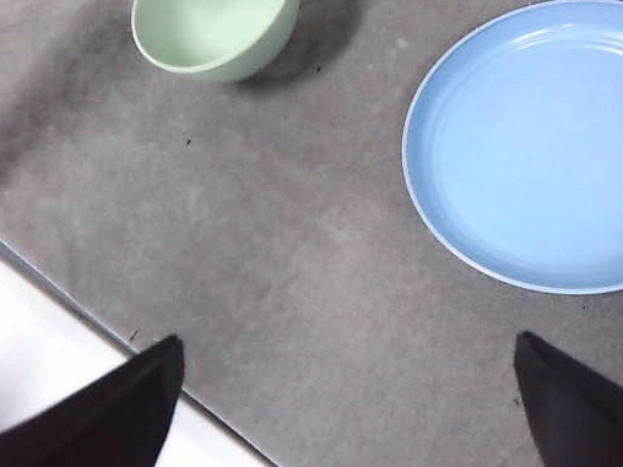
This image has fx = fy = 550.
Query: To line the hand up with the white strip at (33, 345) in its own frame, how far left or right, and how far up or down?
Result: You'd move 24.3 centimetres to the left and 17.3 centimetres down.
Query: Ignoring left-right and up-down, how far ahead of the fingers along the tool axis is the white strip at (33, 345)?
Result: 25.9 centimetres ahead.
